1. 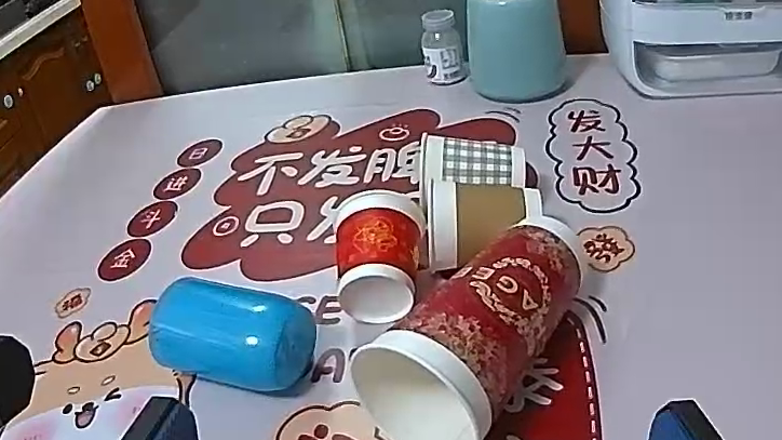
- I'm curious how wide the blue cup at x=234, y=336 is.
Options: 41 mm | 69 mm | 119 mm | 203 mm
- 69 mm
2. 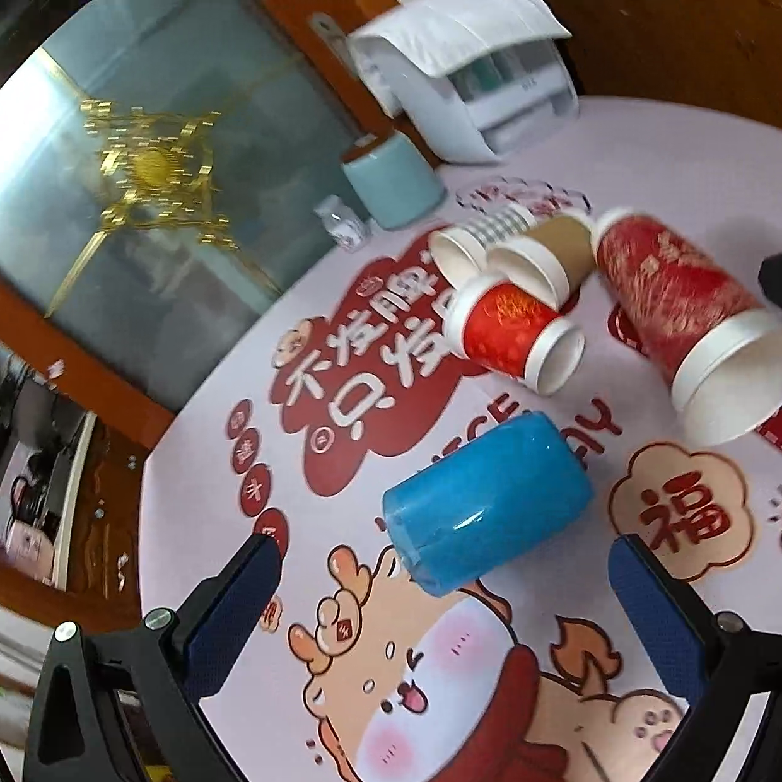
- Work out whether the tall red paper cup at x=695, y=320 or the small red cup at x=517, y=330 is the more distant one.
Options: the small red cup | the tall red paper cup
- the small red cup
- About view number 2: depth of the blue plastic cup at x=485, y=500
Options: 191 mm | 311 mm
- 191 mm
